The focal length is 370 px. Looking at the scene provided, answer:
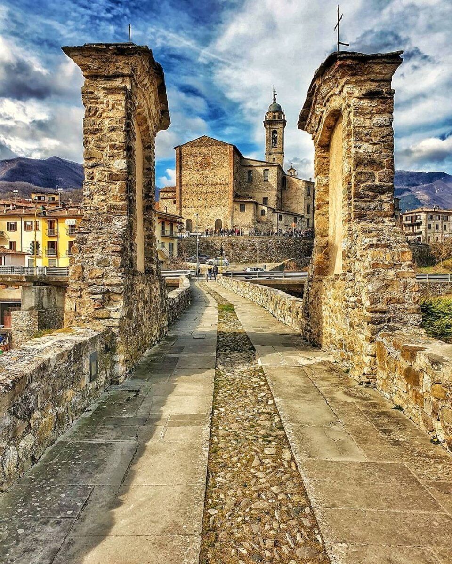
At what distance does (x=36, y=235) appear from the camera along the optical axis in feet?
141

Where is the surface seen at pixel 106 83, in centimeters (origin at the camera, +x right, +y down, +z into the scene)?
(-170, -282, 531)

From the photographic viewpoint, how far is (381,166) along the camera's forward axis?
5.58 metres

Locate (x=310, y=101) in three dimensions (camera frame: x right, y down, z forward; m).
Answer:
(1.70, -3.62, 7.49)

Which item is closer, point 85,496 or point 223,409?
point 85,496

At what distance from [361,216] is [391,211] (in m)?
0.47

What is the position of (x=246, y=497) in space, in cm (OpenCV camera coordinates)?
(13, 139, 240)

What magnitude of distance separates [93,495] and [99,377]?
6.51ft

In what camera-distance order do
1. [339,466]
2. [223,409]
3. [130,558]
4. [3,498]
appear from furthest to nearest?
[223,409]
[339,466]
[3,498]
[130,558]

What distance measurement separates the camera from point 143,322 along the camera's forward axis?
20.8 feet

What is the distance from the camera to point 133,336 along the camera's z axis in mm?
5605

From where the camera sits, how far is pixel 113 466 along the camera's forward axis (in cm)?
278

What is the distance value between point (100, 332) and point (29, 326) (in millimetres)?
26826

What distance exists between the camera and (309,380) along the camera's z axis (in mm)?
4930

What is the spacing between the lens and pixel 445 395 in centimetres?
306

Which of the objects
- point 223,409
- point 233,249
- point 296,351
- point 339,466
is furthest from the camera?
point 233,249

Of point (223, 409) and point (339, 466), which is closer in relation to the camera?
point (339, 466)

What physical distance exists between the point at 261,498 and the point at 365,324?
122 inches

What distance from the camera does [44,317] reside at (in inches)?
1148

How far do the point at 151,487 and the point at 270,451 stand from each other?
0.99 meters

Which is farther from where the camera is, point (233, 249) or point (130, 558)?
point (233, 249)

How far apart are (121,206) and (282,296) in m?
7.60

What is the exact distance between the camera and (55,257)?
42.0m
